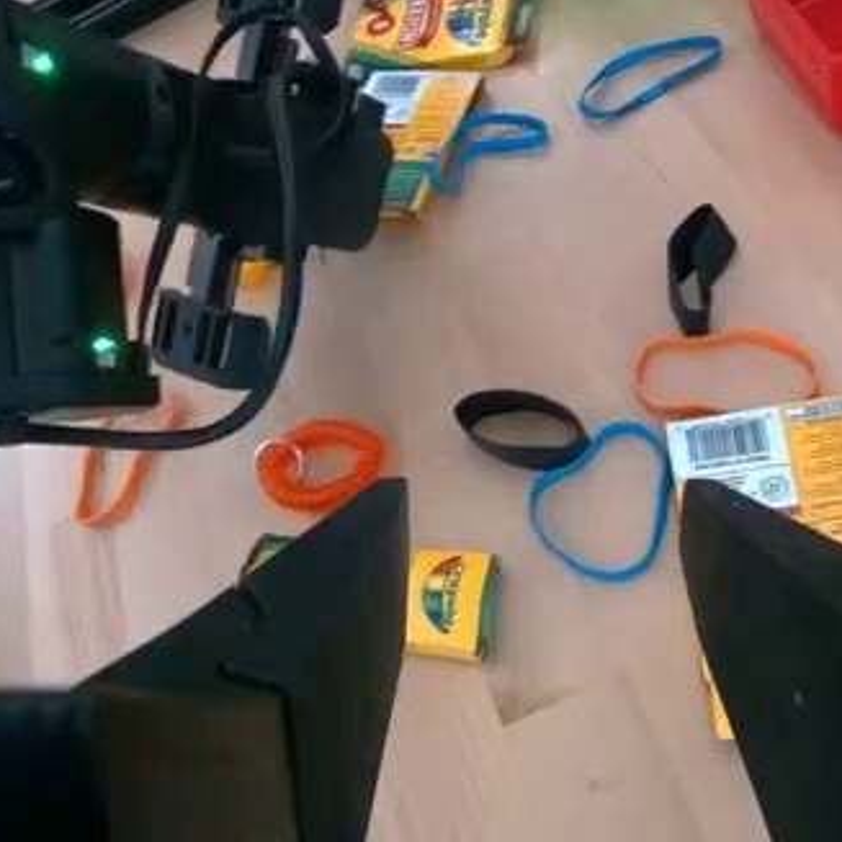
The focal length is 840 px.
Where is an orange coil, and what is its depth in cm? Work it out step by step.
Pixel: (279, 459)
Opposite edges: (266, 490), (380, 437)
Size in the image = √((380 - 266)² + (490 - 437)²) = 126 px
Real size ≈ 5.5 cm
Depth = focal length × real size / size in the image = 840 × 5.5 / 126 = 36.7 cm
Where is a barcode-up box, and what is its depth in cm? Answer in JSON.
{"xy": [786, 454], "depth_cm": 29.9}
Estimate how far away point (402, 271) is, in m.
0.410
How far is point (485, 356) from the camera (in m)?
0.372
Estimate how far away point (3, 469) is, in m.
0.426
